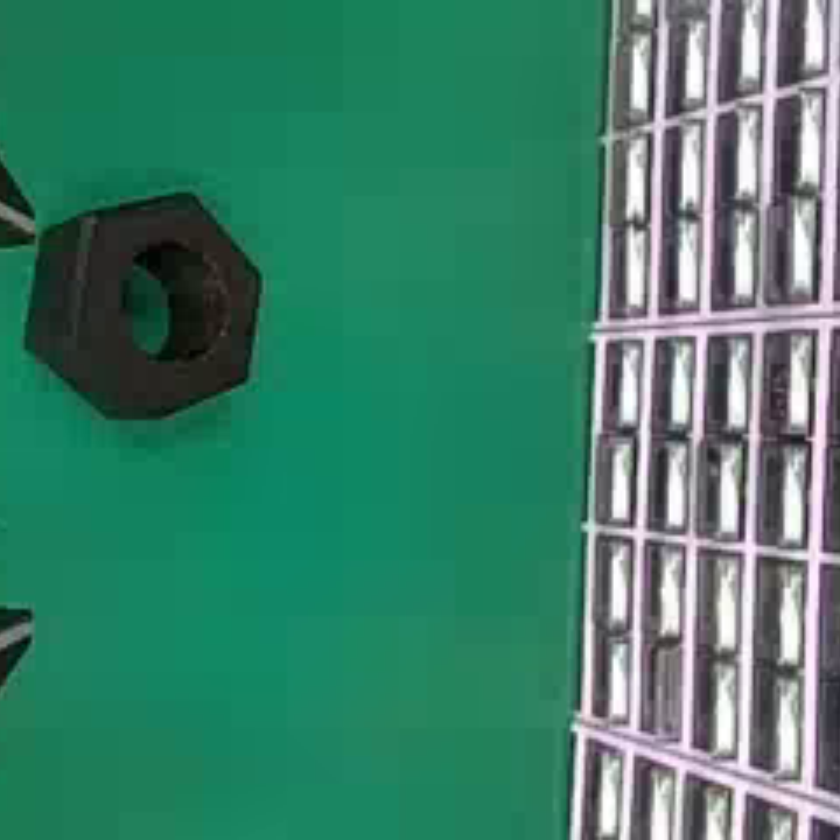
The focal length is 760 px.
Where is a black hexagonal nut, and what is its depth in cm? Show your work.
Location: (159, 236)
Opposite edges: (30, 335), (260, 286)
Size in pixels = √((260 − 30)² + (335 − 286)²) = 235 px
True size ≈ 9.8 cm
Depth = focal length × true size / size in pixels = 760 × 9.8 / 235 = 31.7 cm
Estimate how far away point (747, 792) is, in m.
0.533
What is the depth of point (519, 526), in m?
0.575
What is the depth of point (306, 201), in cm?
42.5
